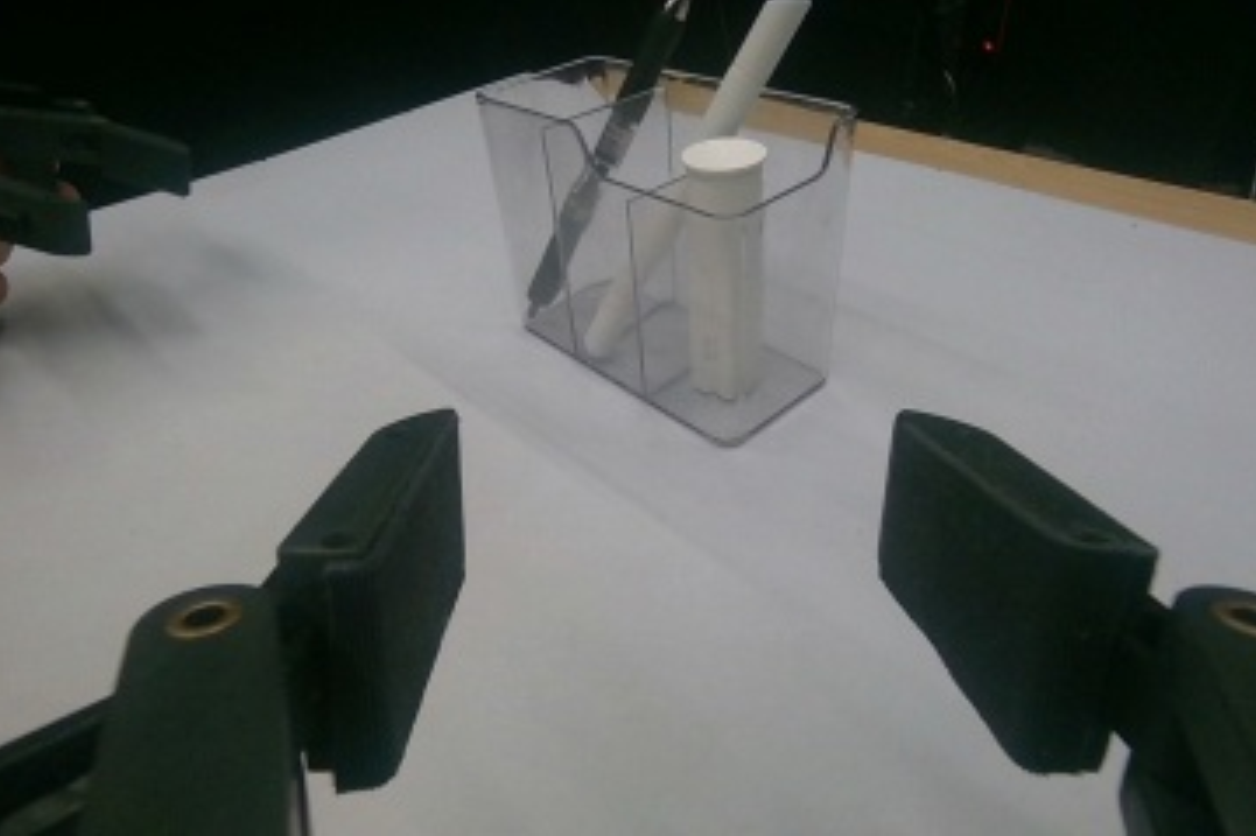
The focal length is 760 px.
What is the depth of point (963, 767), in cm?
17.1
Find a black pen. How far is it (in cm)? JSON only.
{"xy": [624, 117], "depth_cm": 27.6}
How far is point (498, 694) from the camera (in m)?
0.20
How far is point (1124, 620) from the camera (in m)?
0.07
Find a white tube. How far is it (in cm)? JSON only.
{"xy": [757, 75], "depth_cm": 24.7}
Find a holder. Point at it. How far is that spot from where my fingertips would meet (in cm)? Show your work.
Where the fingertips would meet: pixel (650, 460), depth ≈ 11.2 cm
Holder: pixel (631, 246), depth ≈ 24.7 cm
Ahead = object depth − fingertip depth = 24.7 − 11.2 = 13.5 cm
Right of the fingertips ≈ 0.4 cm
Down from the fingertips ≈ -6.1 cm
Distance = √(ahead² + right² + down²) = √(13.5² + 0.4² + (-6.1)²) = 14.8 cm
